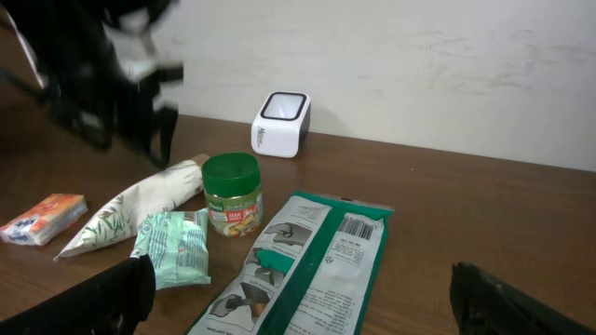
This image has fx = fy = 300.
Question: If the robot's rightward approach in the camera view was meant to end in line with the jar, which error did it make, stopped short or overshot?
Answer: Overshot

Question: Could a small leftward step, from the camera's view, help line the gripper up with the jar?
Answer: Yes

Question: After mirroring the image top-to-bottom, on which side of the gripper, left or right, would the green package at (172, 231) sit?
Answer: Left

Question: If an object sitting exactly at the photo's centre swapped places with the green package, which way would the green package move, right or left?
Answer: Right

